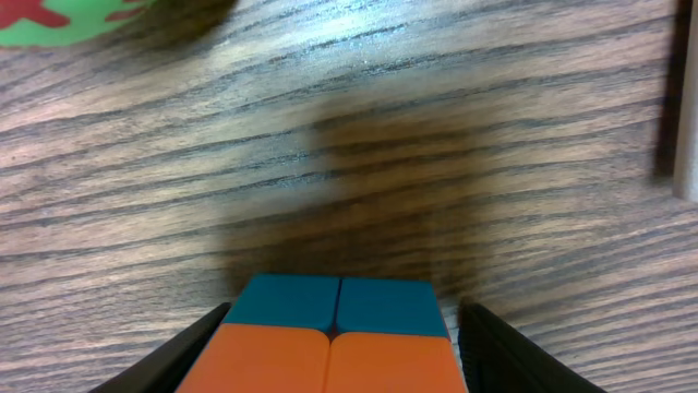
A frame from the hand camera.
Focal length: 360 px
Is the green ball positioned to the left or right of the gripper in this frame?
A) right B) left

B)

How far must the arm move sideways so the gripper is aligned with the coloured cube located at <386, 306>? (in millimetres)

10 mm right

